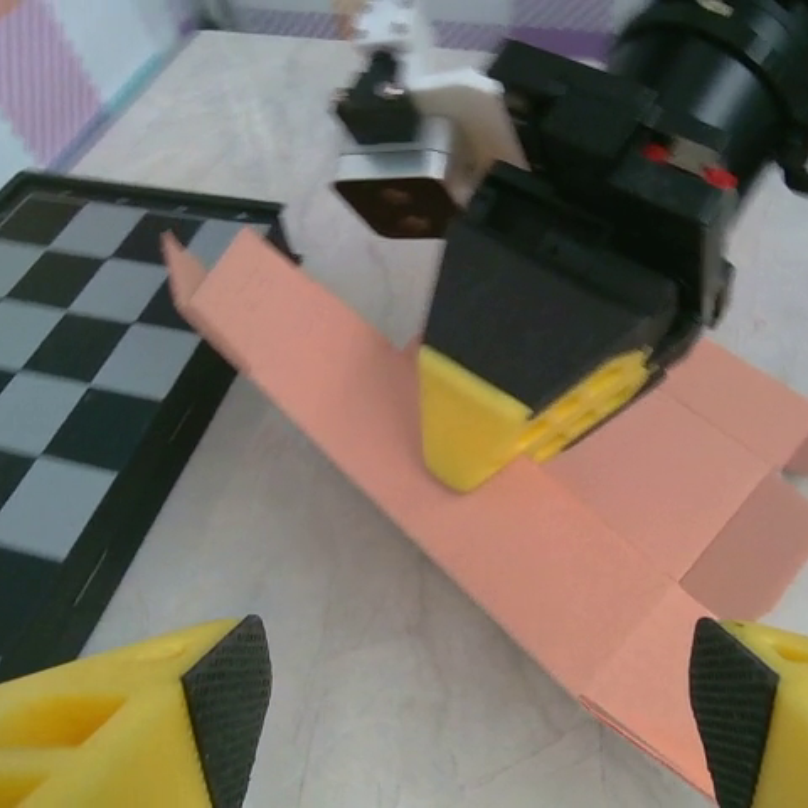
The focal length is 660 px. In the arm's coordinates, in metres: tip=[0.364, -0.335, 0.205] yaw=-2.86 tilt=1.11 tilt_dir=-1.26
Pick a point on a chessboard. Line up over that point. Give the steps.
Chessboard: pixel (86, 391)
Spot straight below the gripper: (504, 807)
Gap right in the image ≈ -0.189 m
Gap up in the image ≈ 0.164 m
Image right, in the arm's axes = (cos(yaw), sin(yaw)) = (cos(-2.86), sin(-2.86)) = (-0.961, -0.278)
Image up, in the arm's axes = (-sin(yaw), cos(yaw)) = (0.278, -0.961)
Move = gap right * image right + gap up * image up = -0.189 * (-0.961, -0.278) + 0.164 * (0.278, -0.961) = (0.227, -0.105) m
Target = tip + move = (0.364, -0.335) + (0.227, -0.105) = (0.591, -0.440) m
Length of the move = sqrt(0.227^2 + (-0.105)^2) = 0.250 m
Lined up before the move (within 0.02 m)? 0.250 >= 0.02, so no
